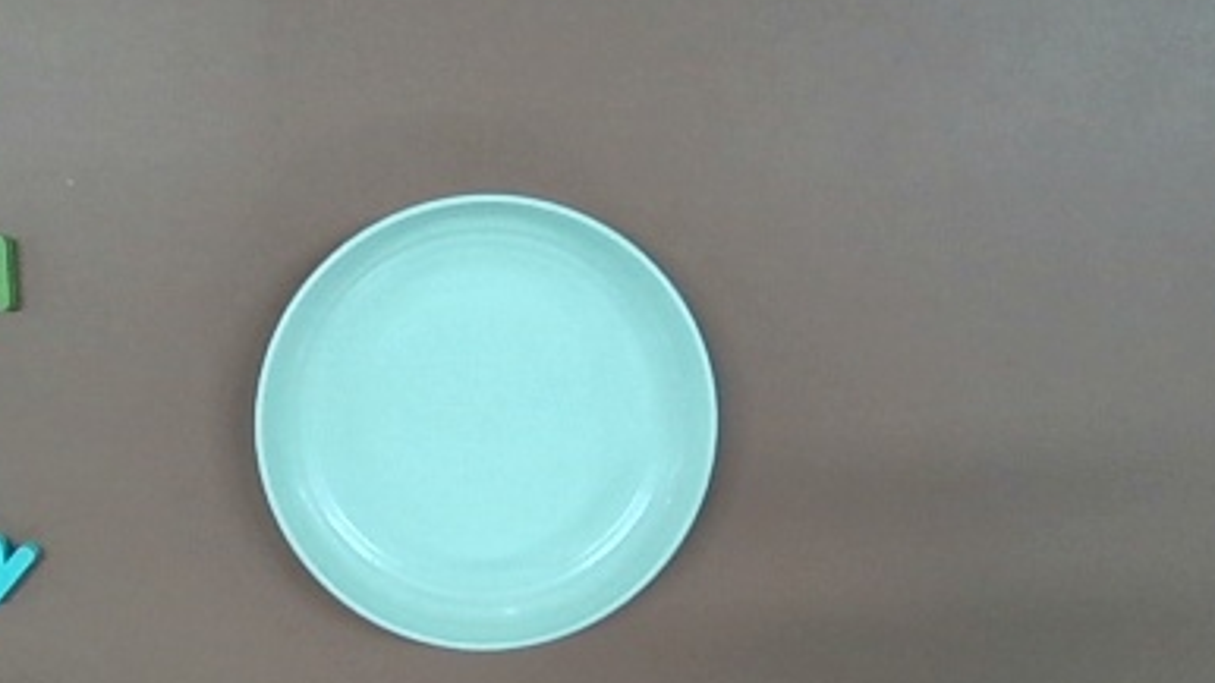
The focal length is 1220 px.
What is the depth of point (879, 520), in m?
0.565
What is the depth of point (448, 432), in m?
0.547
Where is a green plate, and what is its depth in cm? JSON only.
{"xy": [486, 420], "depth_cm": 54.6}
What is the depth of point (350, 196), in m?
0.529
